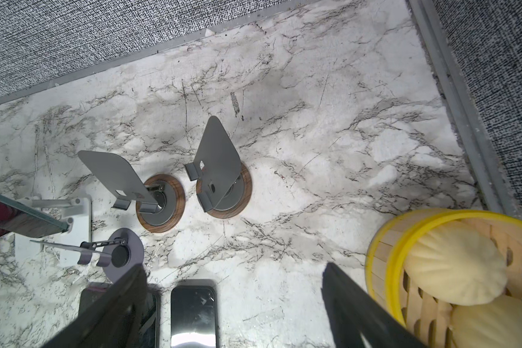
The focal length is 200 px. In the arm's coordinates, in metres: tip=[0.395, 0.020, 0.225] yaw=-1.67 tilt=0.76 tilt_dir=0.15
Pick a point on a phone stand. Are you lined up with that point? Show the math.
Phone stand: at (224, 186)
Where the gripper would land if lowered vertically: (268, 241)
Gap right in the picture ≈ -0.039 m
Gap up in the picture ≈ 0.061 m
Picture right, in the arm's axes = (cos(yaw), sin(yaw)) = (cos(-1.67), sin(-1.67)) = (-0.099, -0.995)
Picture up, in the arm's axes = (-sin(yaw), cos(yaw)) = (0.995, -0.099)
Move = gap right × picture right + gap up × picture up = -0.039 × (-0.099, -0.995) + 0.061 × (0.995, -0.099) = (0.065, 0.033) m
Goal = tip + move = (0.395, 0.020) + (0.065, 0.033) = (0.460, 0.053) m
Length of the move = √(0.065² + 0.033²) = 0.073 m
Lined up (within 0.02 m)? 0.073 ≥ 0.02, so no
